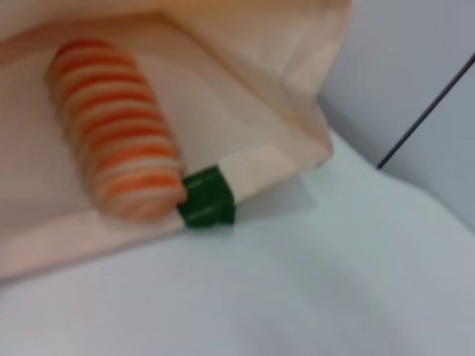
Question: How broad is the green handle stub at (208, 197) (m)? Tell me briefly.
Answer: Width-wise, the green handle stub at (208, 197) comes in at 0.032m.

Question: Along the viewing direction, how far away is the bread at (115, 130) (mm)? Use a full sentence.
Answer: The range from the camera to the bread at (115, 130) is 290mm.

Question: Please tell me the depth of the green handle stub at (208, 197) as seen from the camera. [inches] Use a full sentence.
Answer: The green handle stub at (208, 197) appears at a camera distance of 11.7in.

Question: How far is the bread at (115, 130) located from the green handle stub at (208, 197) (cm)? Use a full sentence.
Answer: A string stretched from the bread at (115, 130) to the green handle stub at (208, 197) would measure 7.4cm.

